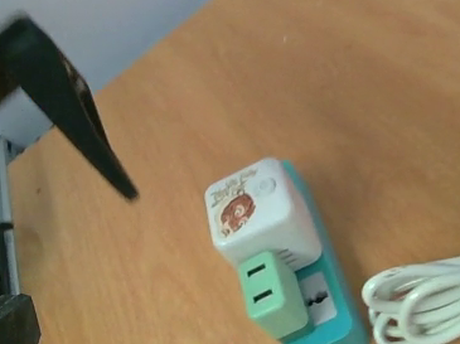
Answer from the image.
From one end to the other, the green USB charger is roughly 2.1 in.
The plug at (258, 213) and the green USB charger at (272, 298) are 2.0 in apart.
